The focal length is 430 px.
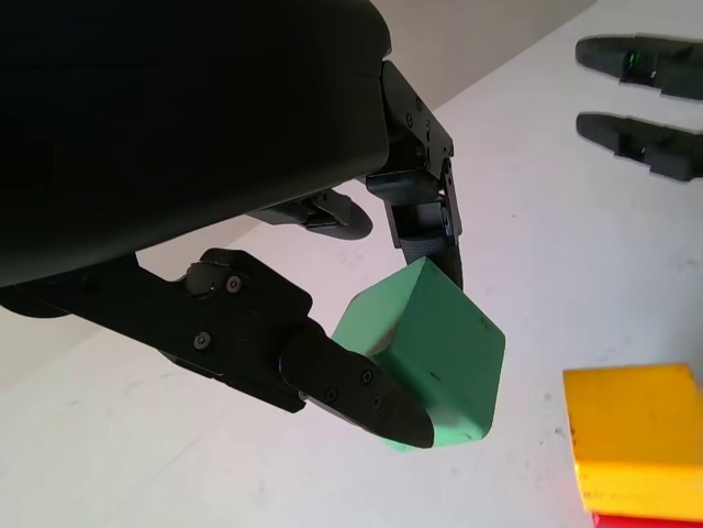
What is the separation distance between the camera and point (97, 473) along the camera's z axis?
39.1cm

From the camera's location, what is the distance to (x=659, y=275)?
31.2 centimetres

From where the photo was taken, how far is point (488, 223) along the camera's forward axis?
40.2 centimetres

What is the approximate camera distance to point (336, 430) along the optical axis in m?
0.322

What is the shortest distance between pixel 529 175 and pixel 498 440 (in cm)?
27.1

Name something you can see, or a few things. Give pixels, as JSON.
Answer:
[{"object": "green block", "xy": [434, 356]}, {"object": "yellow block", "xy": [637, 441]}]

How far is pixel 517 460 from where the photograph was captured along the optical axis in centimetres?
25.2

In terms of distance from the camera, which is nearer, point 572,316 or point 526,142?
point 572,316

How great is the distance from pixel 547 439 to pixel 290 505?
6.92 inches

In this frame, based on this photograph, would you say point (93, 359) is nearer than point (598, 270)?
No

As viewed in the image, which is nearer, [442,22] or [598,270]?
[598,270]

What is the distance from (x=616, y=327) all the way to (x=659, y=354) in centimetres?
3.0

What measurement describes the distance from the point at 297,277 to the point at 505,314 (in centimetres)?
22.2

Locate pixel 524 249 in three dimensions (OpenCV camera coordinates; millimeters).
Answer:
(148, -9, 366)

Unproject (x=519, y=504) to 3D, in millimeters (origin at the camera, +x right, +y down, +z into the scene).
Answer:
(94, 136, 238)

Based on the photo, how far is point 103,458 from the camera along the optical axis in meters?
0.401

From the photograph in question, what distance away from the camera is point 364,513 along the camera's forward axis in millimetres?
274

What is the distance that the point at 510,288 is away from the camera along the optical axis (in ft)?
1.114
